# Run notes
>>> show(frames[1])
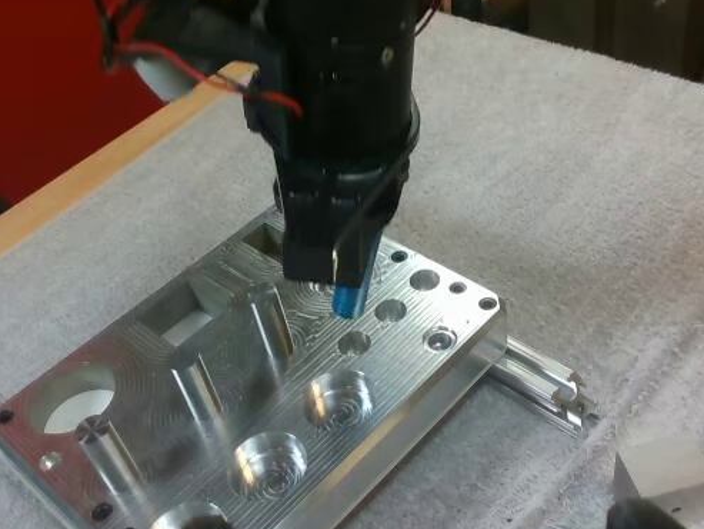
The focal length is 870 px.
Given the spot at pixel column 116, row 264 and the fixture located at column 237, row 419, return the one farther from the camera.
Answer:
The spot at pixel column 116, row 264.
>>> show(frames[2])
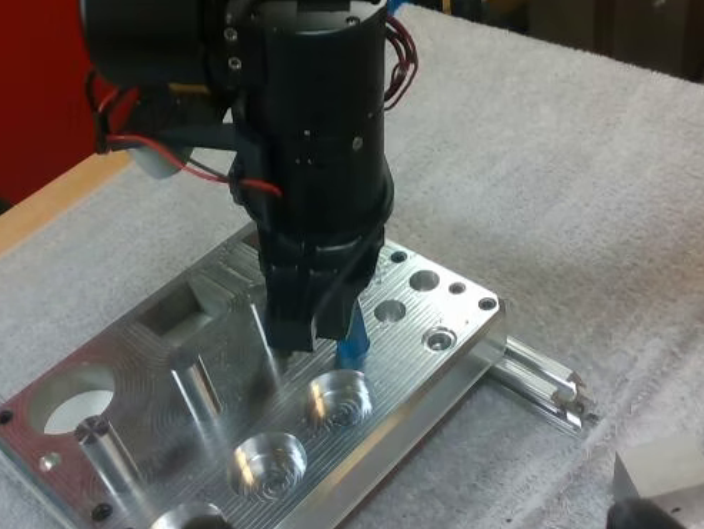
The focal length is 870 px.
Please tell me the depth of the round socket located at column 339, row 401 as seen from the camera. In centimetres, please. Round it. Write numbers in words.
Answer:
Forty-five centimetres.
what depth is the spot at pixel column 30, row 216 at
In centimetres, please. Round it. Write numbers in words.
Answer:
Seventy centimetres.
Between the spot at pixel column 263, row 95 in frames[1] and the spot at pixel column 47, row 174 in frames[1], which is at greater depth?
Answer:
The spot at pixel column 47, row 174 in frames[1].
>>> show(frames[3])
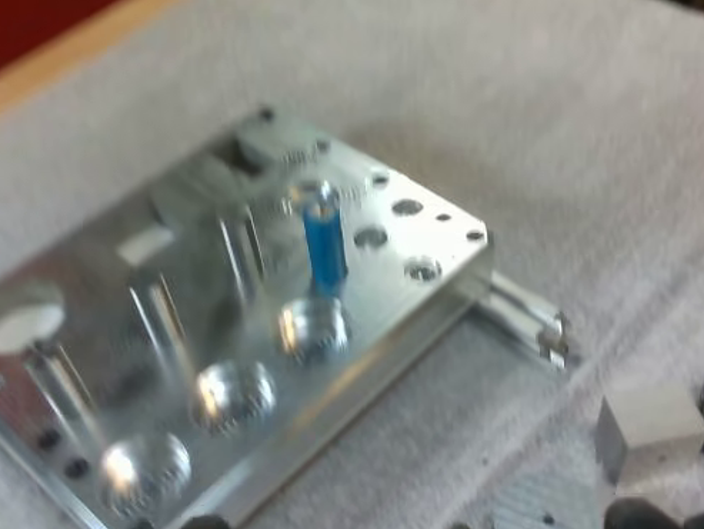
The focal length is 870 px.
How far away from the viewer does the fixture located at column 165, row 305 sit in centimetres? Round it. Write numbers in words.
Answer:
Forty centimetres.
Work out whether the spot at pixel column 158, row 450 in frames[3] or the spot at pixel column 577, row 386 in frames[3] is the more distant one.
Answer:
The spot at pixel column 577, row 386 in frames[3].
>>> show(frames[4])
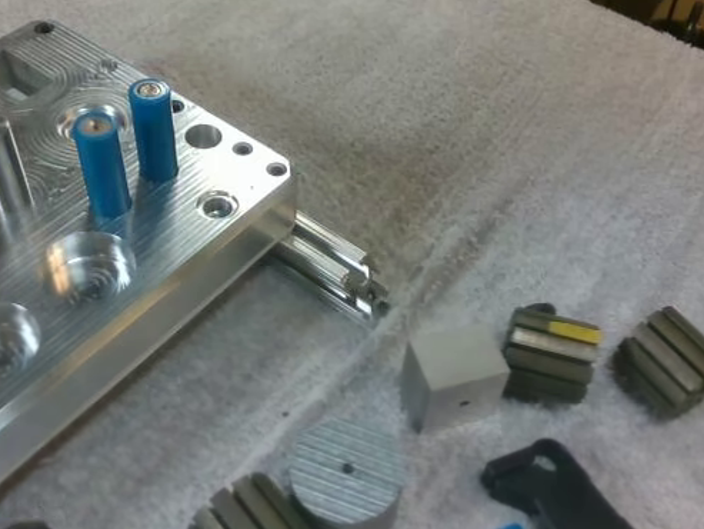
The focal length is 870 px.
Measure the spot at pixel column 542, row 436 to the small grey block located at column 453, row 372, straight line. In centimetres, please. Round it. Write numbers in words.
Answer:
Six centimetres.
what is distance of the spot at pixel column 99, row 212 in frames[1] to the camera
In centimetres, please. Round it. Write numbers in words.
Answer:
Sixty-nine centimetres.
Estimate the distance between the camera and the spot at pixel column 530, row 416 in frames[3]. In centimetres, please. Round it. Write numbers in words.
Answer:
Forty-four centimetres.
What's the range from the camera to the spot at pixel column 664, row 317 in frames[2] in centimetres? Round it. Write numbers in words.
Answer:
Fifty-two centimetres.
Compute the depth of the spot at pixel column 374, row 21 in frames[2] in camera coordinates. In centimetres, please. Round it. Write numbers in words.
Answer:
Thirty-two centimetres.
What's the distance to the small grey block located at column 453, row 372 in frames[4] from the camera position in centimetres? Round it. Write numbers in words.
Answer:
Thirty-seven centimetres.
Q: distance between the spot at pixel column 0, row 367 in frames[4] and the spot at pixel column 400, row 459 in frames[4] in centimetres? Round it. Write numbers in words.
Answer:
Sixteen centimetres.
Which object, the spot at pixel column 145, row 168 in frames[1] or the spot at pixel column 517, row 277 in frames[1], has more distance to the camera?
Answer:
The spot at pixel column 145, row 168 in frames[1].
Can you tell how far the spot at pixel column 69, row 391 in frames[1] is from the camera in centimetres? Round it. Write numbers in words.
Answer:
Forty-nine centimetres.
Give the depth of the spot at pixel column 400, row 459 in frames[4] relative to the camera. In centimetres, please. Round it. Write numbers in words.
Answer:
Thirty-six centimetres.
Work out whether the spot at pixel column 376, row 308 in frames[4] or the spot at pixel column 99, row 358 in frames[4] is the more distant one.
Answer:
The spot at pixel column 376, row 308 in frames[4].
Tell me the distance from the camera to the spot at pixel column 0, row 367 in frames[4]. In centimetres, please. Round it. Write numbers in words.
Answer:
Thirty-four centimetres.
